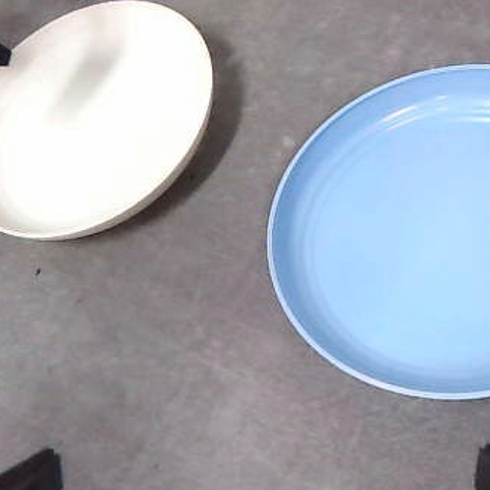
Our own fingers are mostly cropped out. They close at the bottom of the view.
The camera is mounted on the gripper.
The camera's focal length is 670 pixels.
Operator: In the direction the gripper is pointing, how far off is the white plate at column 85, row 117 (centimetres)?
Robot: 41.0 cm
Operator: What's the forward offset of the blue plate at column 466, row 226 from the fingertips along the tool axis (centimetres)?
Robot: 25.9 cm
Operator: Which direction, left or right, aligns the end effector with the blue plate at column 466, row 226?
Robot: right
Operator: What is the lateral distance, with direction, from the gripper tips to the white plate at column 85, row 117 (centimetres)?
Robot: left: 13.5 cm
